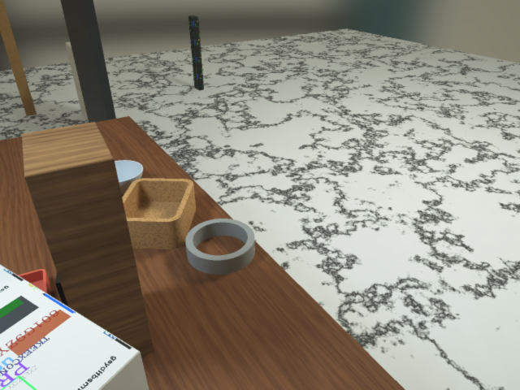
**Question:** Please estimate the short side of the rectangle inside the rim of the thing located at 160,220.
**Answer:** 83 mm.

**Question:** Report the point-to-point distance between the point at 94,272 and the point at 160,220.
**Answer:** 207 mm.

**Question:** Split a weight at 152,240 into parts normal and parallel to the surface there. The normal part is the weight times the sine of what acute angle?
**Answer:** 0°.

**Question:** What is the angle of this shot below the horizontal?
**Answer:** 31°.

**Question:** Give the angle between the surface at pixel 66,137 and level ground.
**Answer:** 0°.

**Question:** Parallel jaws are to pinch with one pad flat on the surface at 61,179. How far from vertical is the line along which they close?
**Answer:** 90°.

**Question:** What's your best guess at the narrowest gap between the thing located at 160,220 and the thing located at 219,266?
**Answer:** 11 mm.

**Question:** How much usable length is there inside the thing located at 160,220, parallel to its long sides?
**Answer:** 106 mm.

